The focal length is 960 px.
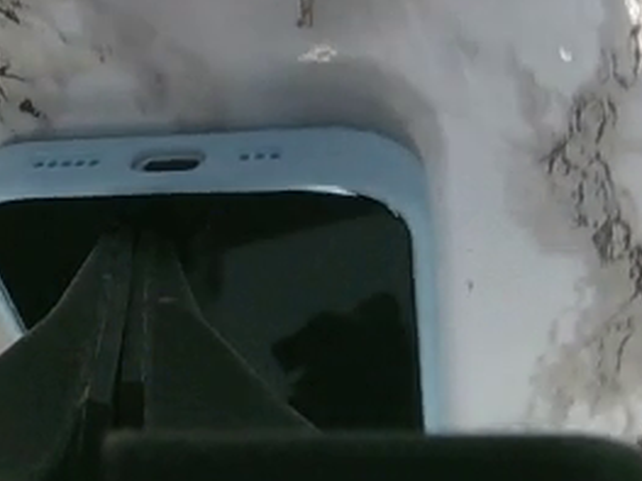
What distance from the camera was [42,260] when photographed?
0.15 metres

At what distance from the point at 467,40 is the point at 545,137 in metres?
0.02

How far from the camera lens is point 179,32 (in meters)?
0.13

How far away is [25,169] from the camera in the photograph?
14.1 centimetres

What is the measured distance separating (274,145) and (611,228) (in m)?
0.06

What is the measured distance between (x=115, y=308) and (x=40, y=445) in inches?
1.52

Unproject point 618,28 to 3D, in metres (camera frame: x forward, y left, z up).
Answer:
(0.128, -0.038, 0.028)

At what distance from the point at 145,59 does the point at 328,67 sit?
2.6 centimetres

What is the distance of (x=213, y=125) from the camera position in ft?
0.47

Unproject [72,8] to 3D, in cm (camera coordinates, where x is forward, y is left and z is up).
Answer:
(12.9, 3.5, 3.3)

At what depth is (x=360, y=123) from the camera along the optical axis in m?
0.14

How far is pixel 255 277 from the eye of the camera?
0.495 ft

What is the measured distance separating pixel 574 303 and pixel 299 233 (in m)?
0.06

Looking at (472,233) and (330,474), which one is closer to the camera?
(330,474)

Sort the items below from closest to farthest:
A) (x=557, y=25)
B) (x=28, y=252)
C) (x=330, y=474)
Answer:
(x=330, y=474)
(x=557, y=25)
(x=28, y=252)

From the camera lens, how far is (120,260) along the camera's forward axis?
13.2cm

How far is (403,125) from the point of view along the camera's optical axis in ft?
0.47

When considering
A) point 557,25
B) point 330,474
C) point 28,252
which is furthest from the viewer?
point 28,252

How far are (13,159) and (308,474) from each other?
0.396 feet

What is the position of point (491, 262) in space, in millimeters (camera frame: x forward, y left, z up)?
(164, -27, -3)

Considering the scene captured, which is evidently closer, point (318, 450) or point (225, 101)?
point (318, 450)

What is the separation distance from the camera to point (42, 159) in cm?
14.3
